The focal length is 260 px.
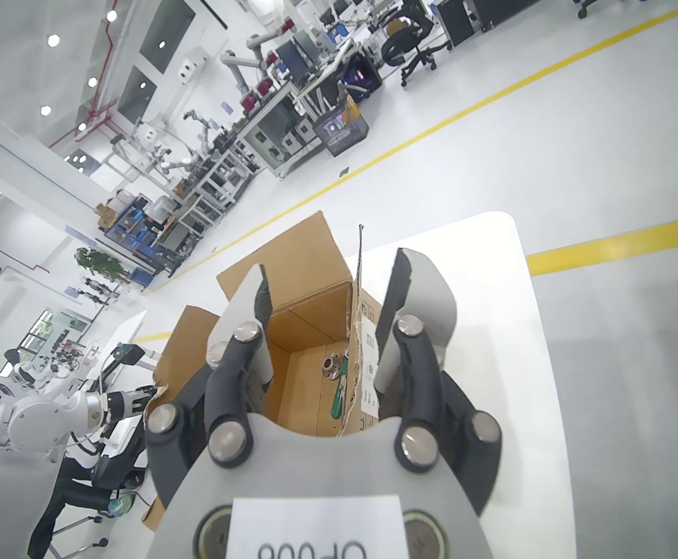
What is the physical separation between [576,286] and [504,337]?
2.483ft

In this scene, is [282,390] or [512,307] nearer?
[512,307]

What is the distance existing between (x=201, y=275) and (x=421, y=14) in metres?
4.091

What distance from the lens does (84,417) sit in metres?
0.399

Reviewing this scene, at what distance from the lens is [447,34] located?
105.16 inches

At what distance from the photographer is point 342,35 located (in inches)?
162.70

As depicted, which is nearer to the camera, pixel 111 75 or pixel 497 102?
pixel 497 102

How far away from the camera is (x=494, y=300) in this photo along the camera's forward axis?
0.395 meters

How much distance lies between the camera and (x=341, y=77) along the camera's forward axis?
120.41 inches

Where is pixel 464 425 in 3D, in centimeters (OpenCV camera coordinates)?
(3.5, 4.2, 6.5)

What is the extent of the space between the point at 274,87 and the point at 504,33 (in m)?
2.755

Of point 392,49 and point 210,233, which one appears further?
point 210,233

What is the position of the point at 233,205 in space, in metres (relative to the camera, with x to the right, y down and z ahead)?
(-1.925, -1.215, 4.932)

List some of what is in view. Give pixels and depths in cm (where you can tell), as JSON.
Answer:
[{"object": "box", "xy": [295, 328], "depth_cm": 52.4}, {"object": "fitting", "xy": [331, 367], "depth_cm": 51.1}, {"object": "wrench", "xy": [340, 400]}]

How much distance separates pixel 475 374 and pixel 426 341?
35.3 cm

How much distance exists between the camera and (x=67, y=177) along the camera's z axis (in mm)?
4514

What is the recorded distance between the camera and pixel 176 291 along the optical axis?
3.915m

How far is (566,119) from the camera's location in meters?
1.237
